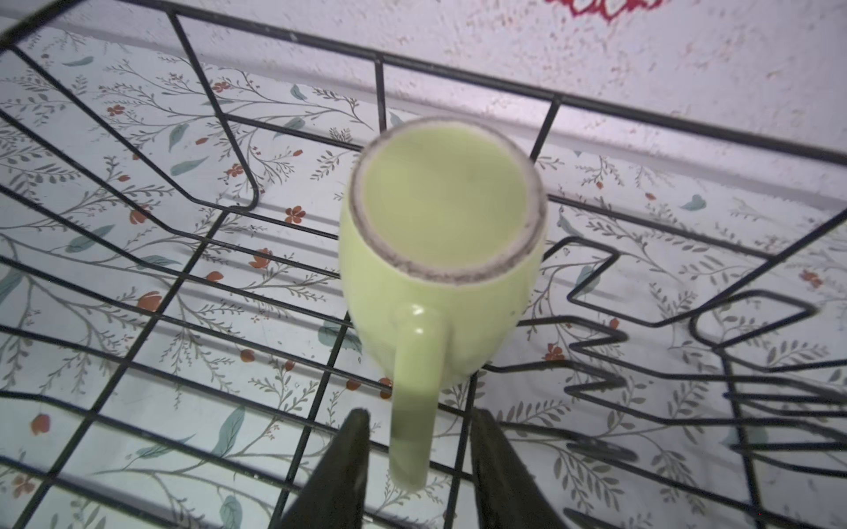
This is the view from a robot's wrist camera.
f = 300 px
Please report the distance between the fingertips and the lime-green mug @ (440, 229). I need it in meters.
approximately 0.06 m
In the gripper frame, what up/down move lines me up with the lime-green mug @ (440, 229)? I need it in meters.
up 0.06 m
